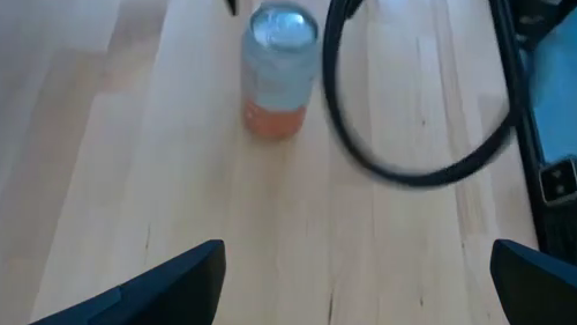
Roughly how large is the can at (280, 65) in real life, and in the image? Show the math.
True span ~ 12.5 cm
Edge pixels: (280, 1), (280, 138)
Span in pixels = 138 - 1 = 137 px
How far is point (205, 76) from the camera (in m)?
0.39
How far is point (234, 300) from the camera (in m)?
0.32
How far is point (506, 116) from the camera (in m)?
0.46
